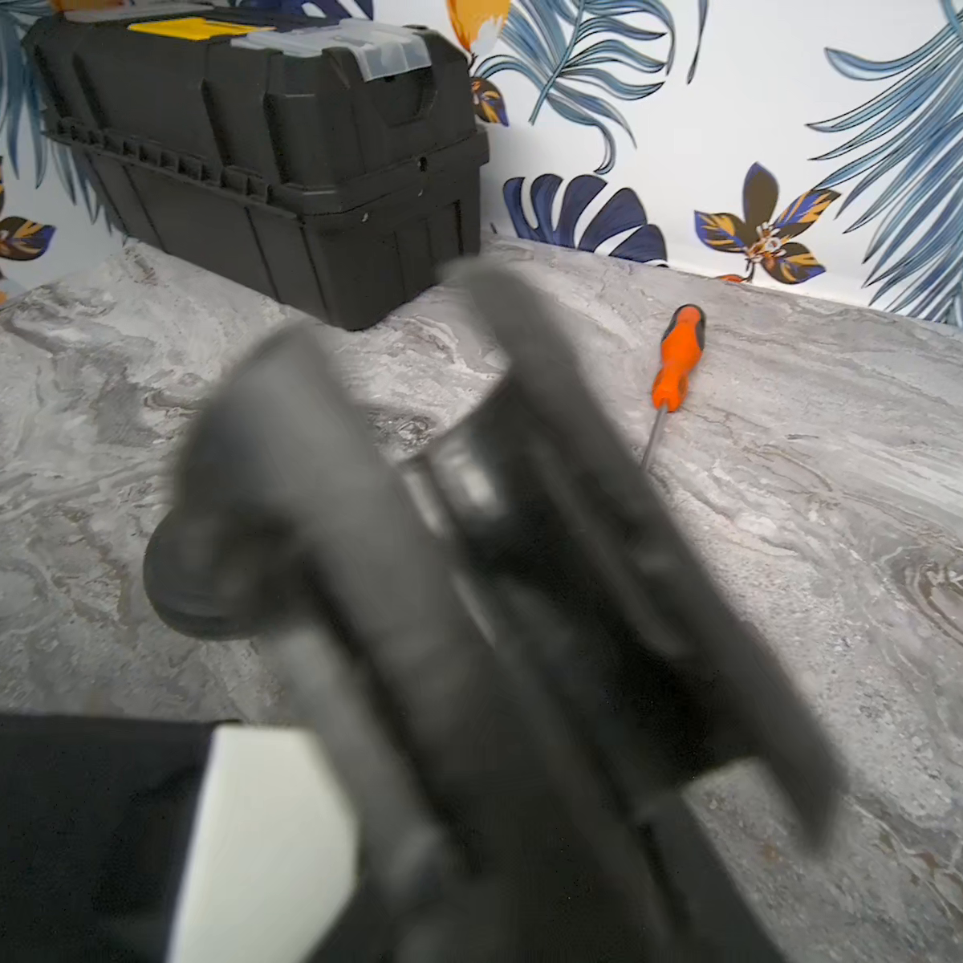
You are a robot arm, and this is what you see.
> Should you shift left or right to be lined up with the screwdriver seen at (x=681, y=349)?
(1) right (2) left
(1)
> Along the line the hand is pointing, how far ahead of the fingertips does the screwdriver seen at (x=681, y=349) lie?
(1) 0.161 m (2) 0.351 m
(2)
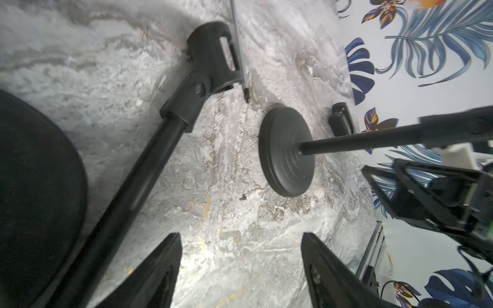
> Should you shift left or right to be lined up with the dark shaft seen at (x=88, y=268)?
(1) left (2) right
(1)
